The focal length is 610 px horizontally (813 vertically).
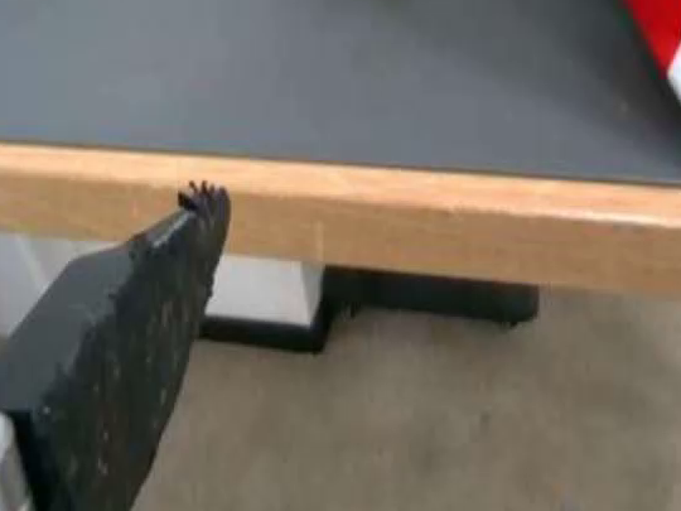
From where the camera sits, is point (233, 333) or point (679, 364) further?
point (233, 333)

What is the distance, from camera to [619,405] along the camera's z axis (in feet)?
3.45

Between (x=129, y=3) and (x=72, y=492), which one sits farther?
(x=129, y=3)

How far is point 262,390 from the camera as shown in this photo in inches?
48.03

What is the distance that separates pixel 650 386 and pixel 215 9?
101.2cm

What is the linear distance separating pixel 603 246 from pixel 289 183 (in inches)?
4.38

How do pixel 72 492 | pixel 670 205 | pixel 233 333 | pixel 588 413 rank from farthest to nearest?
pixel 233 333 → pixel 588 413 → pixel 670 205 → pixel 72 492

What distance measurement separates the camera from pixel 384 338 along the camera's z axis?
49.08 inches

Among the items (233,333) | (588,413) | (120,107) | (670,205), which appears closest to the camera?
(670,205)

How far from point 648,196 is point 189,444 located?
108.3 centimetres

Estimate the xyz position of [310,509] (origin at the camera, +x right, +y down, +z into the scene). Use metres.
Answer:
(-0.044, 0.314, 1.050)

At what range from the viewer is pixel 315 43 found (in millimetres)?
288

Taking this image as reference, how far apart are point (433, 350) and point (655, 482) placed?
44.1 cm

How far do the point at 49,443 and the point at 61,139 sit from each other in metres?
0.20

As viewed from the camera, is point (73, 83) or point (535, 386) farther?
point (535, 386)

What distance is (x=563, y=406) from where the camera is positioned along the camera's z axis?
3.510 ft

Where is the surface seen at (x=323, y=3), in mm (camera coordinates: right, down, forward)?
(-8, -98, 315)

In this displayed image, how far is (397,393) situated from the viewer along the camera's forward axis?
1157 mm

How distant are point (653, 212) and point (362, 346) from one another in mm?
1065

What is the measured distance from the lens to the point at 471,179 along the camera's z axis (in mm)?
211

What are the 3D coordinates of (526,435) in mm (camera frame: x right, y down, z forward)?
(328, 237, 1048)

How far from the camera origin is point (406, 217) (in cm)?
21.3

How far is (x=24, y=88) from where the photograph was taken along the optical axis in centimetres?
29.4
